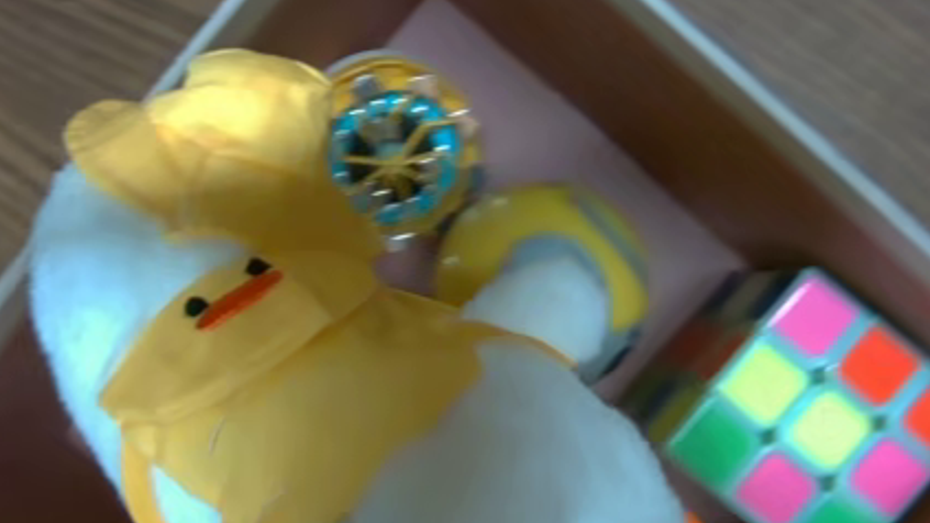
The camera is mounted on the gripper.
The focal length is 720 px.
direction to move the colour cube at [825, 425] to reach the plush duck at [304, 368], left or right: left
The answer for where the colour cube at [825, 425] is vertically in the image relative to the yellow ball at [515, 223] is down.
Horizontal move in the image needed to bring the plush duck at [304, 368] to the yellow ball at [515, 223]: right.
Looking at the image, the yellow ball at [515, 223] is positioned relative to the plush duck at [304, 368] in this vertical direction: up.
depth from camera, the plush duck at [304, 368] vs the yellow ball at [515, 223]: closer
